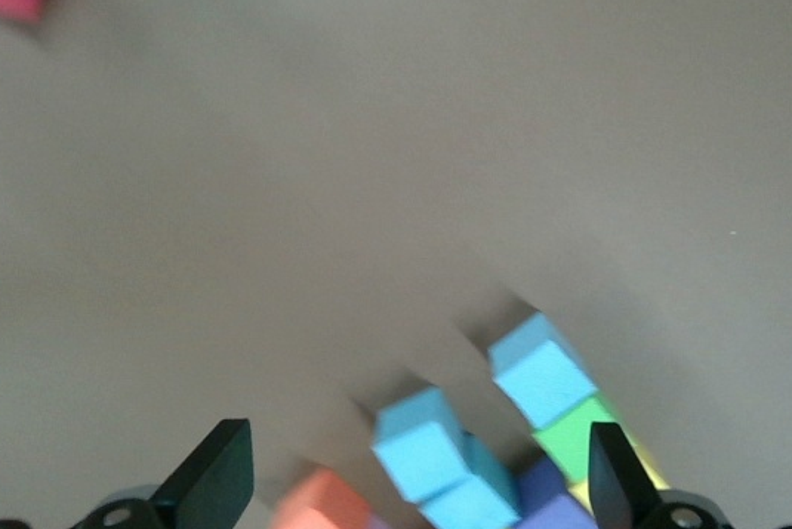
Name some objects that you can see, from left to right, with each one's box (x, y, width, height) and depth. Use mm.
- blue cube: [373, 387, 96, 117], 481 mm
- blue cube: [489, 313, 108, 117], 465 mm
- green cube: [533, 394, 86, 89], 479 mm

